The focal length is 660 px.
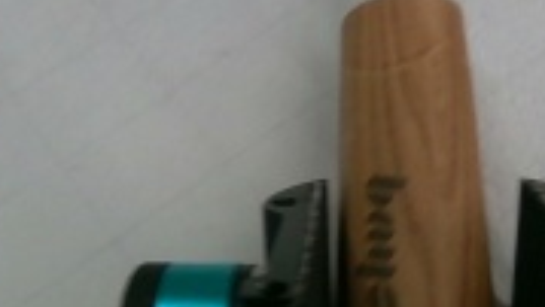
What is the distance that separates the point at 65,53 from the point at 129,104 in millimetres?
19

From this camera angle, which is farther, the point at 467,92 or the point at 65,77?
the point at 65,77

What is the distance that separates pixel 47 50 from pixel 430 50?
8.0 centimetres

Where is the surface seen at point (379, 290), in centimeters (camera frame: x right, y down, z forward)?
(1.4, 1.7, 8.2)

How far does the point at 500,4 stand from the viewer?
0.133m

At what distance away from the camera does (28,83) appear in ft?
0.443

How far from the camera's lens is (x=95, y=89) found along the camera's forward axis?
13.3 centimetres

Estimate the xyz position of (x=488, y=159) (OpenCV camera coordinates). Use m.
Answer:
(0.039, 0.001, 0.117)

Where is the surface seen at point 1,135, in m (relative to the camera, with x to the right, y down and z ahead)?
(-0.049, -0.003, 0.130)

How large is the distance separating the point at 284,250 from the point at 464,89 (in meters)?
0.038

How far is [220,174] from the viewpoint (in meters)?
0.121

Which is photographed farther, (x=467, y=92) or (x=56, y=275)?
(x=56, y=275)

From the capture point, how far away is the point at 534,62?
0.412 ft

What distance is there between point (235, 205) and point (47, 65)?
0.049 meters

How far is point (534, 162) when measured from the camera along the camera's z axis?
4.56 inches

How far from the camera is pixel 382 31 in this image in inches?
3.83

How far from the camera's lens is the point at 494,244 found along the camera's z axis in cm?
9.6

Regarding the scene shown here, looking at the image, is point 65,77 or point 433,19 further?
point 65,77

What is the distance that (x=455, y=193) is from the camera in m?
0.086

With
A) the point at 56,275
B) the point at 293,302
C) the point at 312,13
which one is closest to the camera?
the point at 293,302

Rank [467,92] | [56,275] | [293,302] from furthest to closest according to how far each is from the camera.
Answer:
1. [56,275]
2. [467,92]
3. [293,302]
